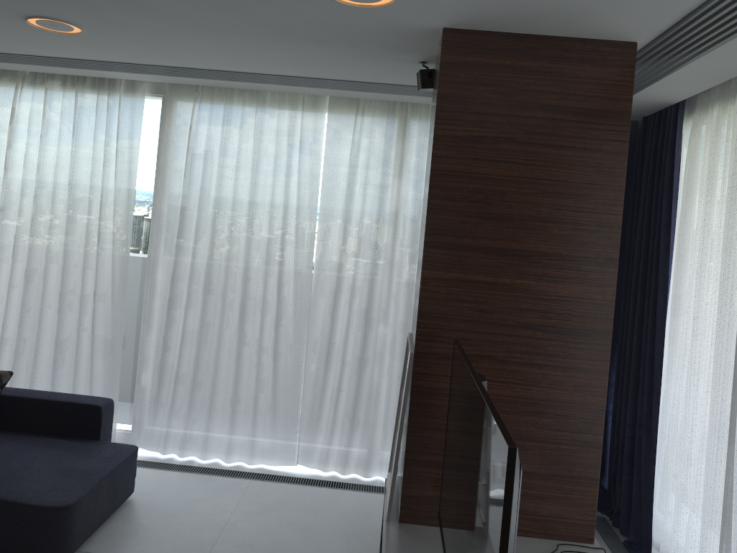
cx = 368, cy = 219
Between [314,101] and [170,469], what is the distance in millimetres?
2620

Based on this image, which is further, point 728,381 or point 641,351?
point 641,351

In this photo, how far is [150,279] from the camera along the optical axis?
14.8ft

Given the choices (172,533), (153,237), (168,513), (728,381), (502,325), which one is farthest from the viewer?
(153,237)

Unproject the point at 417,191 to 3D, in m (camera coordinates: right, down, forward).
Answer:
(0.33, -0.19, 4.26)

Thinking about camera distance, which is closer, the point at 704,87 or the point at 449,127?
the point at 449,127

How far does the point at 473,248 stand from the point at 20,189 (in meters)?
3.44

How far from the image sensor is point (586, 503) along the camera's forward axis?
2579 mm

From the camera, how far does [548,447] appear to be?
2.59 meters

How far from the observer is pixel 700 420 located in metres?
3.20

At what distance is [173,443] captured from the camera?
4378 mm

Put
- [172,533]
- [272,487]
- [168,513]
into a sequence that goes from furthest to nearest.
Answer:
[272,487]
[168,513]
[172,533]

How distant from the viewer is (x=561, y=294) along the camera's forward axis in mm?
2593

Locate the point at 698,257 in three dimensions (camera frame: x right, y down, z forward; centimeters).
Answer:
(172, 20, 331)

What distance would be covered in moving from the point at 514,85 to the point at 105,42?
7.14 feet

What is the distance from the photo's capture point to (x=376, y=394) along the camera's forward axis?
169 inches

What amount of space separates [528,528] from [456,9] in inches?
82.0

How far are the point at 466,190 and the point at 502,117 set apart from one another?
332mm

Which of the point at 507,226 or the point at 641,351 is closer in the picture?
the point at 507,226

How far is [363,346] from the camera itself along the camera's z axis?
14.0 feet

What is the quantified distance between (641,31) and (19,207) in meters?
4.10

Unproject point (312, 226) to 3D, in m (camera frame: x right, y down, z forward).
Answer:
(-0.38, 0.05, 4.32)

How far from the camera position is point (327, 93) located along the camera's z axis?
422 cm
